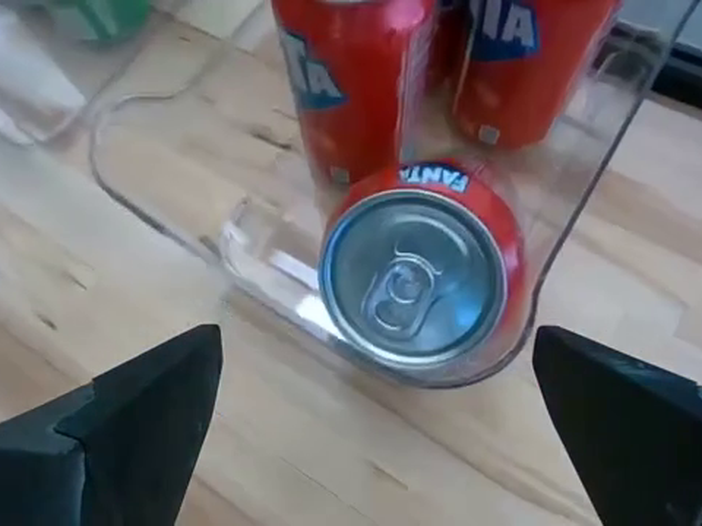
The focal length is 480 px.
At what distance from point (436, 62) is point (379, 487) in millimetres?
224

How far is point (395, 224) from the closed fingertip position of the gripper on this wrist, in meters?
0.041

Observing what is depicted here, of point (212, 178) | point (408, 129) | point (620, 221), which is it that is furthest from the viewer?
point (212, 178)

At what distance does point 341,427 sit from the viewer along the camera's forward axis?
232mm

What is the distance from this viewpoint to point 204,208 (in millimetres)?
280

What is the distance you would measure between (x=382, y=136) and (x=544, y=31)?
77mm

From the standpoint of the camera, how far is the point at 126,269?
268mm

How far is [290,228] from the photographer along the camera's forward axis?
0.272 meters

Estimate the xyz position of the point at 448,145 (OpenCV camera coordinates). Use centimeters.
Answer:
(5.7, -7.0, 28.6)

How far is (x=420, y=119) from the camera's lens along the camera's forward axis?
293 millimetres

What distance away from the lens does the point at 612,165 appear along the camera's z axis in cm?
27.5

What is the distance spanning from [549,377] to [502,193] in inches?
7.40

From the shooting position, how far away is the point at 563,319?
0.806 ft

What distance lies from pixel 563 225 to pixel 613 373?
7.84 inches

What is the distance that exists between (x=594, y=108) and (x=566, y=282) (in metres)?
0.114

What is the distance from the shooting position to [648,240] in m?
0.258

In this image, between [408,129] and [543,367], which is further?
[408,129]

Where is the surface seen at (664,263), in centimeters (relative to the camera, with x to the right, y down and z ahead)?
(16.3, 0.0, 25.3)

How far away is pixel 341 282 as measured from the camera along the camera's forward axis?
0.143 meters

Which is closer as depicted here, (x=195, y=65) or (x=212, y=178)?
(x=212, y=178)

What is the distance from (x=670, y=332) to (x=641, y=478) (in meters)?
0.199

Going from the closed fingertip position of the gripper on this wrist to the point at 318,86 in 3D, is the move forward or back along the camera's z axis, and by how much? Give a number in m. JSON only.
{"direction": "forward", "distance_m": 0.088}

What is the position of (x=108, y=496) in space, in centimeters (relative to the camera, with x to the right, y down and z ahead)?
(-3.3, 3.2, 6.3)

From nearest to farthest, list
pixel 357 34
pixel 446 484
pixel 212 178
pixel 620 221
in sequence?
pixel 357 34
pixel 446 484
pixel 620 221
pixel 212 178

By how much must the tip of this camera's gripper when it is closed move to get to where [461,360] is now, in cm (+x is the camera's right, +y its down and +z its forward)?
(2.5, 0.8, 2.8)

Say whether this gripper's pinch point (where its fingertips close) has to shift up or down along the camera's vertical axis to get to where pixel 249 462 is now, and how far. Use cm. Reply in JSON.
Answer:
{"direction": "down", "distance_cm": 7.7}

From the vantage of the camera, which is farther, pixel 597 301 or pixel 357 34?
pixel 597 301
